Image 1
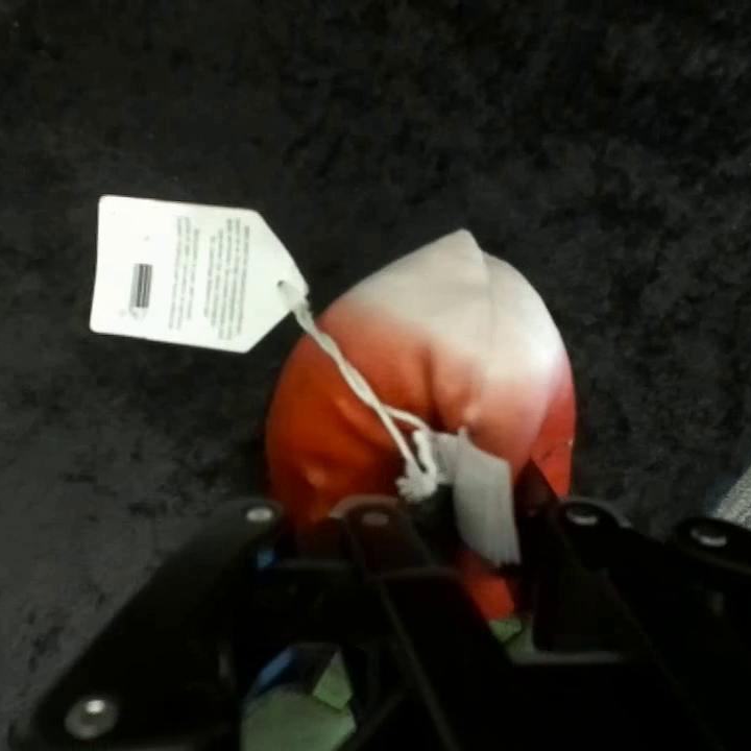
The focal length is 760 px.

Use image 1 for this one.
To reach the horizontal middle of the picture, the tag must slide right.
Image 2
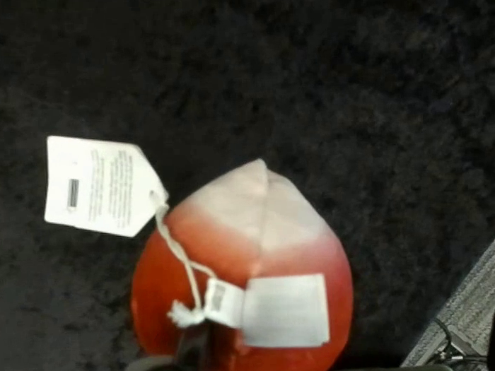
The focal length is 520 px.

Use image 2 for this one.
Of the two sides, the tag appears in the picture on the left.
